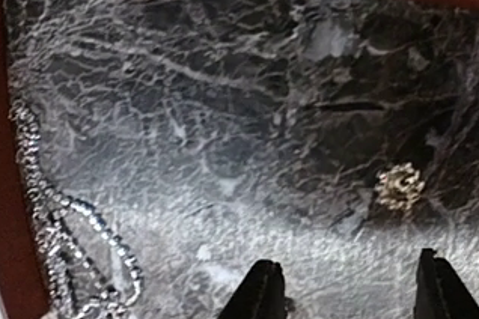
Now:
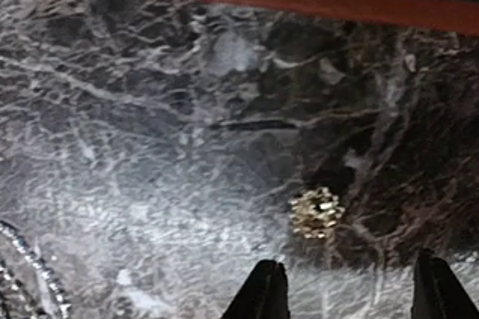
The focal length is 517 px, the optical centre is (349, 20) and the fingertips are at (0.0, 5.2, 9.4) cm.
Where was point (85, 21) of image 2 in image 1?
[184, 8]
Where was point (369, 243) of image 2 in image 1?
[443, 215]
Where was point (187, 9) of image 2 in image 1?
[287, 0]
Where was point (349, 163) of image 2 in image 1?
[430, 141]
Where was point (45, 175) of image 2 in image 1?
[132, 153]
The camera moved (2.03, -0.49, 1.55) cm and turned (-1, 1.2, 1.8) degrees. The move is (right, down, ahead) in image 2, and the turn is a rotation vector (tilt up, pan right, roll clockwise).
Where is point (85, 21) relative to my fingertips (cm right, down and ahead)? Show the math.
Same point in image 1: (184, 8)
Lens distortion: too large to triangulate
Estimated depth ~ 12.5 cm
Right of the camera ~ -7.0 cm
Down from the camera ~ 0.0 cm
From the fingertips = (right, down, depth) - fingertips = (-7.0, 0.0, 12.5) - (0.0, 5.2, 9.4) = (-7.0, -5.2, 3.1) cm
Would the fingertips close on that exact spot? no
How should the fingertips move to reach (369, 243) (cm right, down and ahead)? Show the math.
Same point in image 1: (443, 215)
Lens distortion: too large to triangulate
Estimated depth ~ 12.4 cm
Right of the camera ~ 0.5 cm
Down from the camera ~ 5.7 cm
From the fingertips = (right, down, depth) - fingertips = (0.5, 5.7, 12.4) - (0.0, 5.2, 9.4) = (0.5, 0.5, 3.0) cm
Would the fingertips close on that exact spot? no
